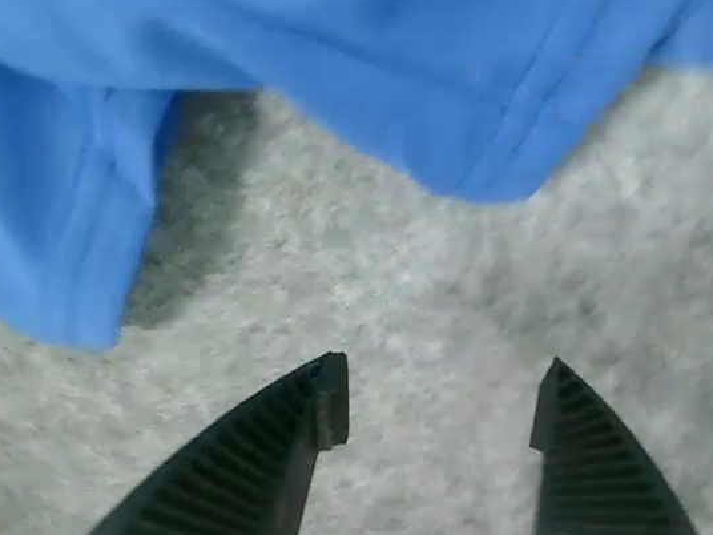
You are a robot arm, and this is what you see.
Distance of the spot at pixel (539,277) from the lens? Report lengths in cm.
15.8
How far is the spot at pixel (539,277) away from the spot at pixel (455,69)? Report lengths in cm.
5.9
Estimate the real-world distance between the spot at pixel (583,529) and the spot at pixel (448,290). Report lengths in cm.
8.9
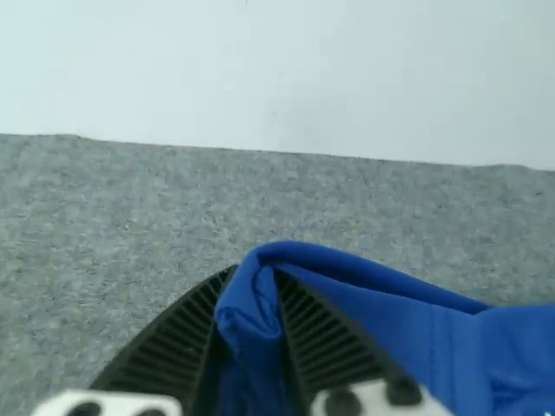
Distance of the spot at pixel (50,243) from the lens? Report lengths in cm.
26.0
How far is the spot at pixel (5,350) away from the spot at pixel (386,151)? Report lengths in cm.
32.5
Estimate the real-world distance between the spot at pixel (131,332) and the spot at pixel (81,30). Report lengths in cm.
21.2
